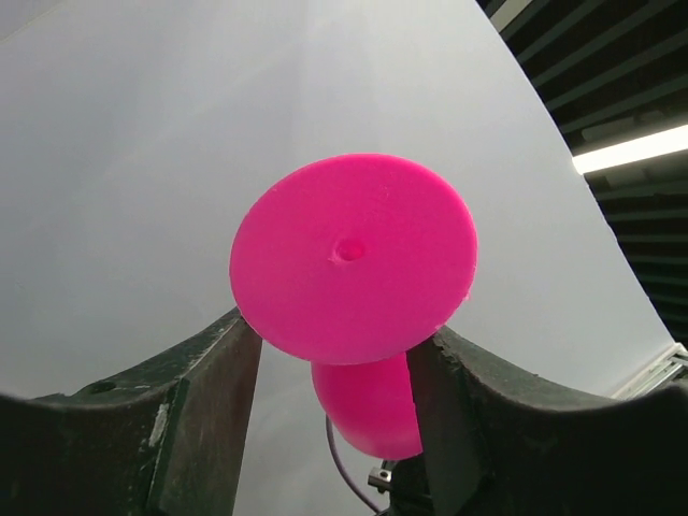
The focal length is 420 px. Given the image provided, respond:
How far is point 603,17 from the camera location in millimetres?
1995

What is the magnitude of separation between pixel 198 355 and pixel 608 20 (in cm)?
258.5

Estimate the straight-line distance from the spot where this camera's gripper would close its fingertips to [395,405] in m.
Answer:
0.062

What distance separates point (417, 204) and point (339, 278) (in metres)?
0.027

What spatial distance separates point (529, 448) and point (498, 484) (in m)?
0.017

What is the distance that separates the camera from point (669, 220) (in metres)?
2.316

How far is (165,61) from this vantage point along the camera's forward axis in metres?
0.609

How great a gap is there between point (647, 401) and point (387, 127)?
625 millimetres

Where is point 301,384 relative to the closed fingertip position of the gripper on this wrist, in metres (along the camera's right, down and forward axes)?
(-0.052, 0.171, 0.497)

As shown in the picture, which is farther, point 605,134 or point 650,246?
point 650,246

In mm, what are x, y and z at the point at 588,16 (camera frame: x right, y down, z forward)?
(1247, -1207, 2055)

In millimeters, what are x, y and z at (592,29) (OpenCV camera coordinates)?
(1283, -1156, 2078)

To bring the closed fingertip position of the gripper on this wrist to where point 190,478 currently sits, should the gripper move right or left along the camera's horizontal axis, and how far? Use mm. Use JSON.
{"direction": "left", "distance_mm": 27}

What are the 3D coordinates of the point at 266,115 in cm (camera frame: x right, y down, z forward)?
(-10.3, -21.2, 61.4)

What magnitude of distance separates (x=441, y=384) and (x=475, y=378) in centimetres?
1.8

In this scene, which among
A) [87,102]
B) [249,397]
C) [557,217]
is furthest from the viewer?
[557,217]

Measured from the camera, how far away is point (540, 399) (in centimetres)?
6.7

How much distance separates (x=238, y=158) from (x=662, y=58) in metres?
2.174

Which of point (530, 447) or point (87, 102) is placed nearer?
point (530, 447)

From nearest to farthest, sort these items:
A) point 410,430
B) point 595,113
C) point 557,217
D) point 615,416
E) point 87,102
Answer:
point 615,416 → point 410,430 → point 87,102 → point 557,217 → point 595,113

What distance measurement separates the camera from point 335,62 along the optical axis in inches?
24.34

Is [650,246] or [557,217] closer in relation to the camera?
[557,217]

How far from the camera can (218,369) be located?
100 millimetres

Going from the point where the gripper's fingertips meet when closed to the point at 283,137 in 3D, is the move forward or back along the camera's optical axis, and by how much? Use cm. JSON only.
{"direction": "forward", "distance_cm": 46.7}

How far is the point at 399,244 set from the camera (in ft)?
0.349

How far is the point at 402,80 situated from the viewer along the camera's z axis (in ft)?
2.048

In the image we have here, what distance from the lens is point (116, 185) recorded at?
608 millimetres
